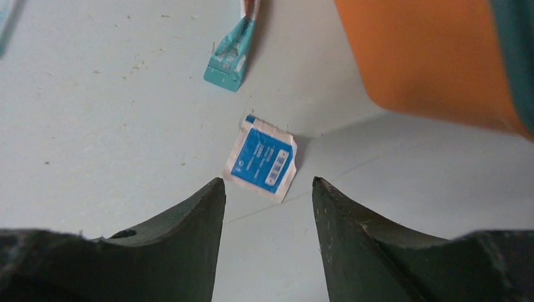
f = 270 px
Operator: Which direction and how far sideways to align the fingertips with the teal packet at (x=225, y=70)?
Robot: Something like 2.8 centimeters to the left.
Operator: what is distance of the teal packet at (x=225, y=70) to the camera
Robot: 17.6 centimeters or so.
